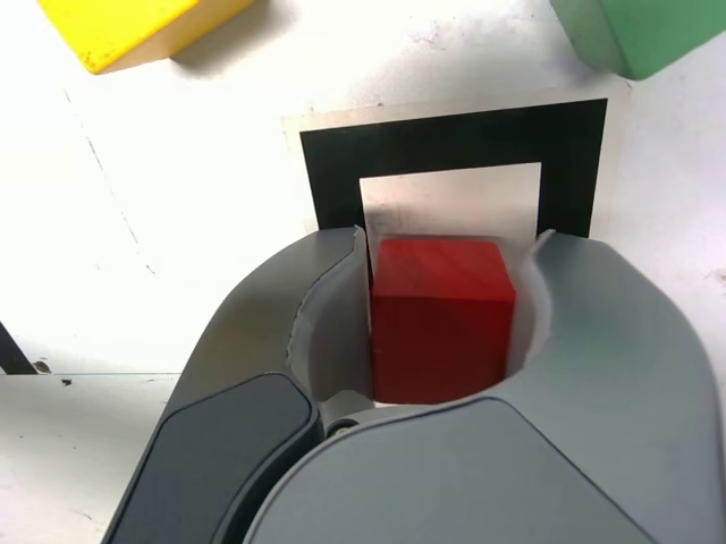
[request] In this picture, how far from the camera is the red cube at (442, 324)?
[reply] about 4.9 inches
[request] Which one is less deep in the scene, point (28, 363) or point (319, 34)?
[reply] point (319, 34)
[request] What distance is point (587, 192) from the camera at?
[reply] about 5.9 inches
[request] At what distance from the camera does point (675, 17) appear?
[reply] about 3.5 inches
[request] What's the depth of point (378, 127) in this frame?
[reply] about 5.7 inches
